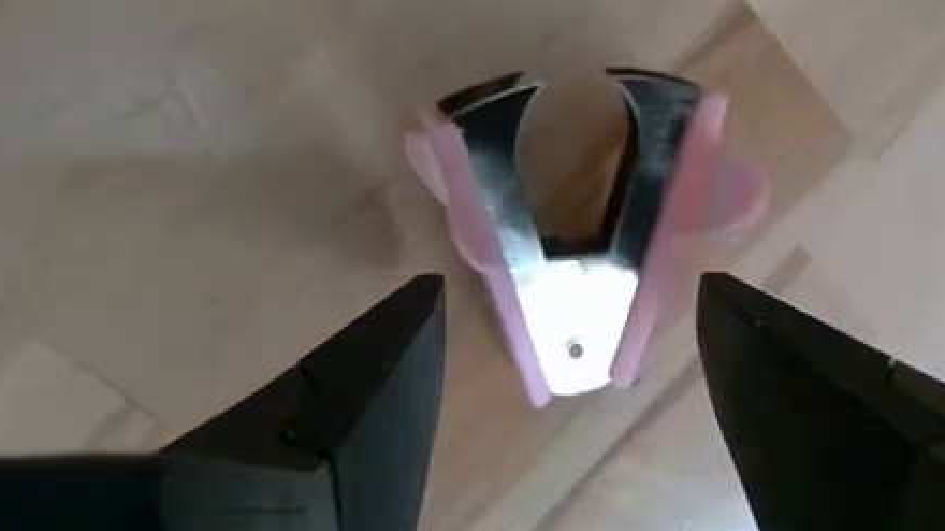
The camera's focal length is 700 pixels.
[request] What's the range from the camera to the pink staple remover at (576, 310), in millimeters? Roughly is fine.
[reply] About 114mm.
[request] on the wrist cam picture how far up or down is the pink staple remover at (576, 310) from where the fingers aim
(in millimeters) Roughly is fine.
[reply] 4mm down.
